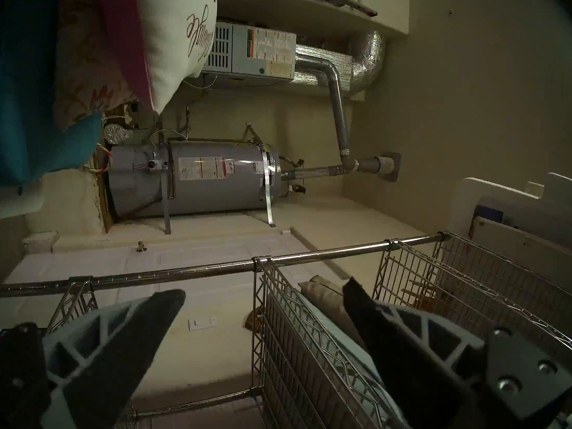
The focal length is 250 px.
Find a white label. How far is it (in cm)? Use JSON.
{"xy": [194, 169], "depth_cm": 198.9}
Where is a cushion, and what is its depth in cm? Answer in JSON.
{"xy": [325, 294], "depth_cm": 52.5}
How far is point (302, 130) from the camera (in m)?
2.724
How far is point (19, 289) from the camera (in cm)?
38.4
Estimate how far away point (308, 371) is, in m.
0.392
